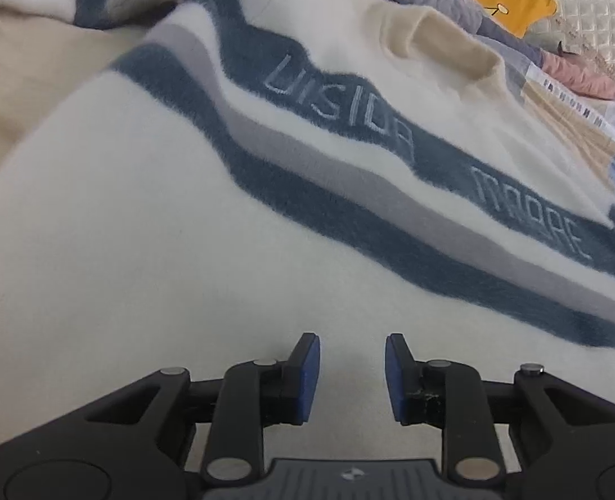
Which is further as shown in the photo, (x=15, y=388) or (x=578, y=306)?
(x=578, y=306)

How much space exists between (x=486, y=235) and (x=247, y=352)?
0.197m

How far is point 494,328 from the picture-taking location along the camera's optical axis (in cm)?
22.9

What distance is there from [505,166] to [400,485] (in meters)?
0.384

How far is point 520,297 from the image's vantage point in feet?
0.836

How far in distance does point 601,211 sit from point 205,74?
455mm

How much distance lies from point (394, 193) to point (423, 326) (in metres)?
0.090

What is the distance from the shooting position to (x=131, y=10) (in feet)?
0.830

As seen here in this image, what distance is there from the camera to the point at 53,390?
120 millimetres

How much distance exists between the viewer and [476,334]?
8.73 inches

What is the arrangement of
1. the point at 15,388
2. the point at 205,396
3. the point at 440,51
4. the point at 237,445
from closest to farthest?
the point at 237,445 → the point at 205,396 → the point at 15,388 → the point at 440,51

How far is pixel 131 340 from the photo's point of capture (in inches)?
5.69

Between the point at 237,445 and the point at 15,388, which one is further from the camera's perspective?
the point at 15,388

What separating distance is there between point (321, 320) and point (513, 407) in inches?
4.25

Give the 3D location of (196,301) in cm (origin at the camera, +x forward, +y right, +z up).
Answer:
(16.5, -4.5, -2.0)

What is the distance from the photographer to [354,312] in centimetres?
19.7

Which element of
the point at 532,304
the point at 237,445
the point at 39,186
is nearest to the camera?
the point at 237,445

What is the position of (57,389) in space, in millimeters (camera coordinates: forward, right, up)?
(121, -87, -47)

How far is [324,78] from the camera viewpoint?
0.314 metres

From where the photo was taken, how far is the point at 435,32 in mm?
432

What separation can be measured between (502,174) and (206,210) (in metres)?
0.290

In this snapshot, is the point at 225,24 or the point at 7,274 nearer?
the point at 7,274

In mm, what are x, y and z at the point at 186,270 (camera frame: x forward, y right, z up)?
(170, -50, -8)
